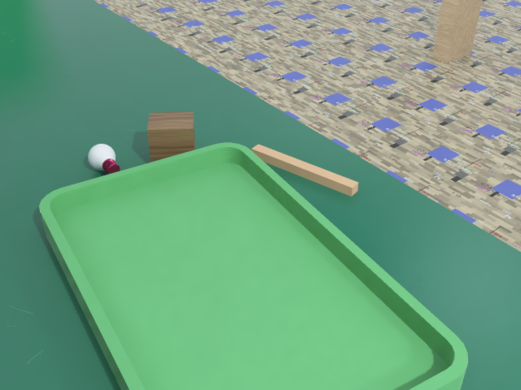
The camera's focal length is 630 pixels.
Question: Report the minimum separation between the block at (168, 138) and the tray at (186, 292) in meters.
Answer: 0.011 m.

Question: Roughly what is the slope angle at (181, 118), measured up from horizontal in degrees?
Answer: 0°.

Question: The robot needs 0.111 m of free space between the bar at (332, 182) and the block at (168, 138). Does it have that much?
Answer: No.

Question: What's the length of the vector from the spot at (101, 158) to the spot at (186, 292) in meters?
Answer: 0.209 m.

